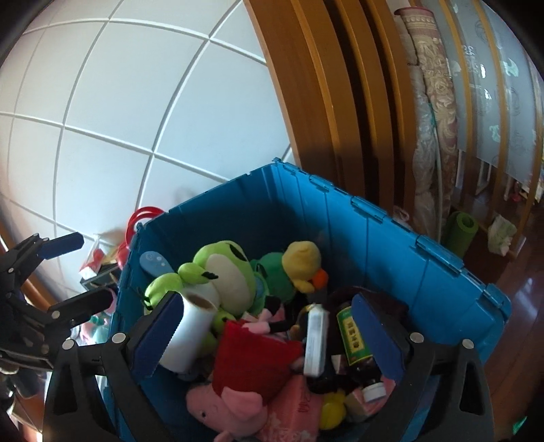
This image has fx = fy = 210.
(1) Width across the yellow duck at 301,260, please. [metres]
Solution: about 0.08 metres
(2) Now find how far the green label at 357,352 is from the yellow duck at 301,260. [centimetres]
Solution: about 22 centimetres
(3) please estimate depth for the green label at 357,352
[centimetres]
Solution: about 21 centimetres
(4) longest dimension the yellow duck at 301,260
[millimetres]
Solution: about 112 millimetres
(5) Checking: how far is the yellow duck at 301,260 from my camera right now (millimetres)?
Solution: about 404 millimetres
